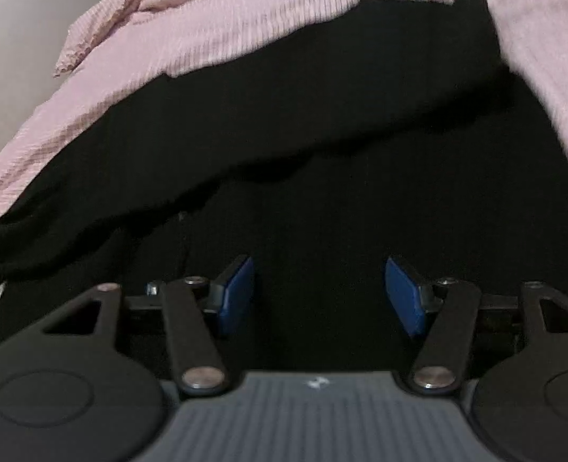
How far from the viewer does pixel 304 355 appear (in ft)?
0.48

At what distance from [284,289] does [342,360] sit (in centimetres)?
4.6

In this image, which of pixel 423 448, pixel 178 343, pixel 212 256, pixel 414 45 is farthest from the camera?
pixel 414 45

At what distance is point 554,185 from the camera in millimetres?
146

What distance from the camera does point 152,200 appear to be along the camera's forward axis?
0.25 metres

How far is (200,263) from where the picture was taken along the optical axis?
0.633 ft

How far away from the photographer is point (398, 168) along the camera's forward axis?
186mm

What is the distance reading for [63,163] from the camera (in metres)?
0.38

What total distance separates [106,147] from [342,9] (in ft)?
0.90

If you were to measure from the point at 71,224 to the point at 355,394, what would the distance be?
0.941ft

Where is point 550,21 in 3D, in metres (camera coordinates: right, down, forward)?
(0.203, -0.154, 0.219)

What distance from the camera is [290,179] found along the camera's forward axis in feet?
0.69

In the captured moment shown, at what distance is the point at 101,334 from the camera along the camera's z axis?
0.234ft

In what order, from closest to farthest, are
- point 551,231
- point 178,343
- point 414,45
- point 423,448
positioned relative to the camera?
point 423,448 → point 178,343 → point 551,231 → point 414,45

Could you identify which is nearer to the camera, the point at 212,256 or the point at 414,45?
the point at 212,256

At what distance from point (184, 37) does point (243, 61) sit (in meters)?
0.27

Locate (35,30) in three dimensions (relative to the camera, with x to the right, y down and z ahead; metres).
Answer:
(-1.609, -1.173, 1.883)

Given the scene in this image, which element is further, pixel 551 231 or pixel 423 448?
pixel 551 231

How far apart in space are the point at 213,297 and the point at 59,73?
48.71 inches

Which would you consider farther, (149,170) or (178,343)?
(149,170)

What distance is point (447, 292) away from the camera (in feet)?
0.30

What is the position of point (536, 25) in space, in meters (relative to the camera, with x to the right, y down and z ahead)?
(0.191, -0.150, 0.223)

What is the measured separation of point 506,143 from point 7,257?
393mm
